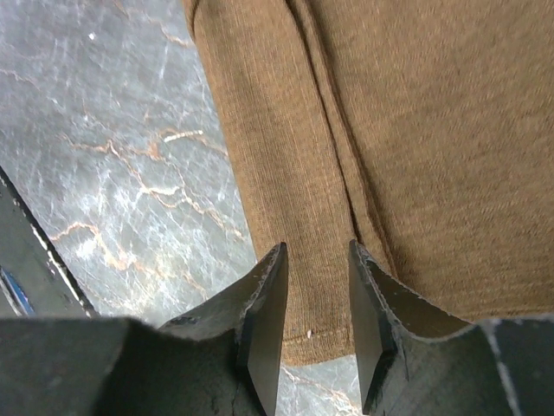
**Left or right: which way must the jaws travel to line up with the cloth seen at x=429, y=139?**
Right

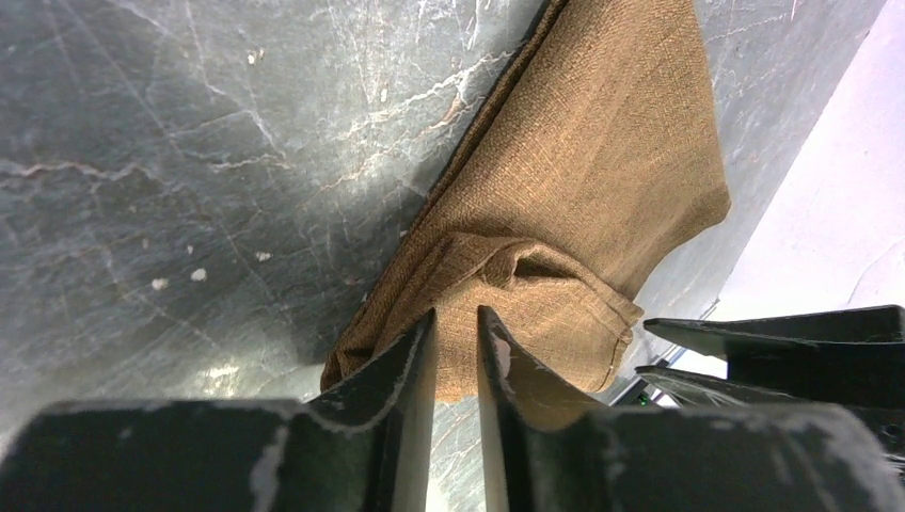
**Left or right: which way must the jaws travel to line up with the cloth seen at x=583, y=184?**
Right

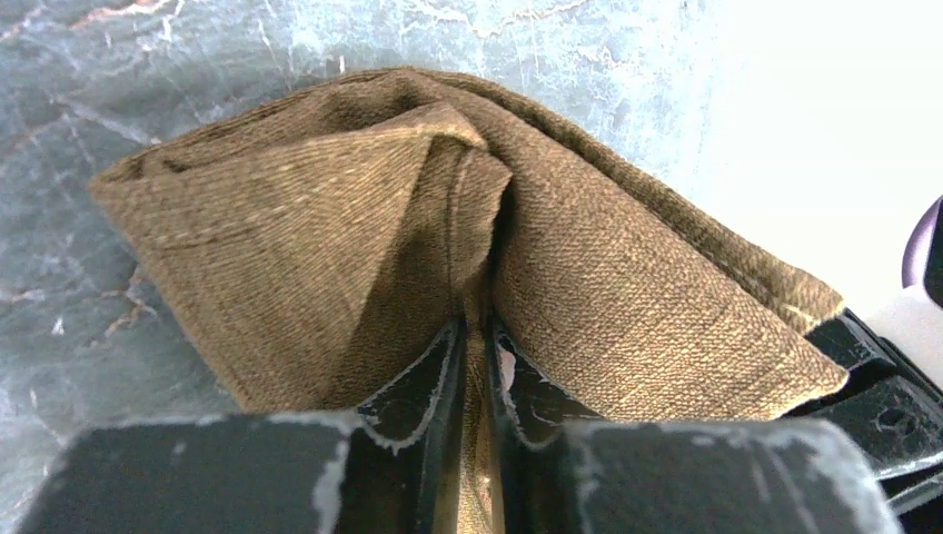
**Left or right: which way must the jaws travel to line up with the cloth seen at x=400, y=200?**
Left

